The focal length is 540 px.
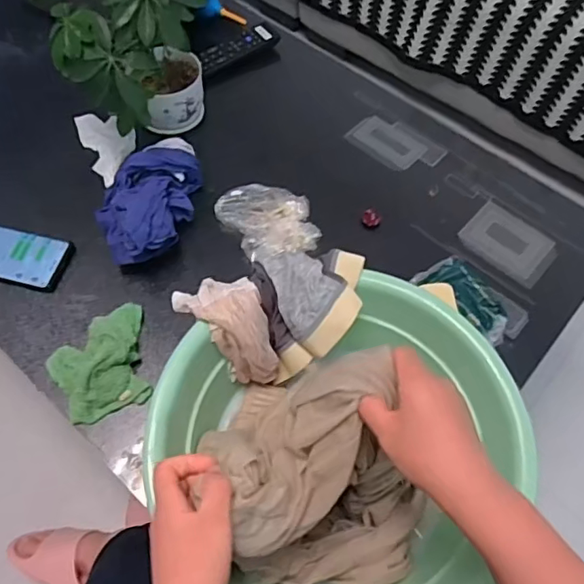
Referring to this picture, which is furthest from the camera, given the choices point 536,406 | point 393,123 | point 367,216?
point 536,406

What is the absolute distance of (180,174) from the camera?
0.748 meters

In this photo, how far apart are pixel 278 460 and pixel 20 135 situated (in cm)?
67.5

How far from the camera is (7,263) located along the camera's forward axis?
716 millimetres

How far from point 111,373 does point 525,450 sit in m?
0.443

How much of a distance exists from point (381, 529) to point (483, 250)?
1.353 feet

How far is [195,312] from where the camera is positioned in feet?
1.791

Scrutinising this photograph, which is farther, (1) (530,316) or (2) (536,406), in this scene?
(2) (536,406)

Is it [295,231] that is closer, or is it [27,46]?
[295,231]

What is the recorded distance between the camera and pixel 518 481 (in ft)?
1.629

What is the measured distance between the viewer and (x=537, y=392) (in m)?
1.431

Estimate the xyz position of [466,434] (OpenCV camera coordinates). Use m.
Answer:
(0.118, 0.096, 0.369)

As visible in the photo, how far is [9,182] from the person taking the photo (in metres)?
0.786

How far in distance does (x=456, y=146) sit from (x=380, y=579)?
2.002 feet

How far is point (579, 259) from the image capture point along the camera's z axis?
72.5 centimetres

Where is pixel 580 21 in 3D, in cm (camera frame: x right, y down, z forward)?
(56.6, -53.0, 106.5)

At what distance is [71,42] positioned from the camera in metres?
0.620

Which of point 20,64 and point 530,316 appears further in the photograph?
point 20,64

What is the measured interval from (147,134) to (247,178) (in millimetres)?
173

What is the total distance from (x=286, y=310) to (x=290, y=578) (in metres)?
0.249

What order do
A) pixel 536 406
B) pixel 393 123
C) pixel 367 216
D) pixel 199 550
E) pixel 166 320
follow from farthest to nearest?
pixel 536 406 > pixel 393 123 > pixel 367 216 > pixel 166 320 > pixel 199 550

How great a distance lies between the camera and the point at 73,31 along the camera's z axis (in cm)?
61.7

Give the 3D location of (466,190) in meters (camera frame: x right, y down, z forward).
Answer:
(0.258, -0.150, 0.804)
